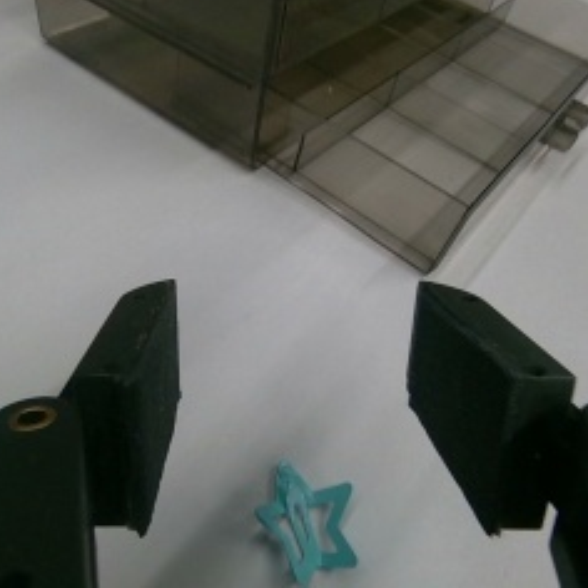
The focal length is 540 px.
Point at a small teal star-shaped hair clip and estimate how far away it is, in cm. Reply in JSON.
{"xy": [297, 499], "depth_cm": 13.8}
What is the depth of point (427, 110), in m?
0.260
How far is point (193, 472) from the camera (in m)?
0.140
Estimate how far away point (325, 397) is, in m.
0.158
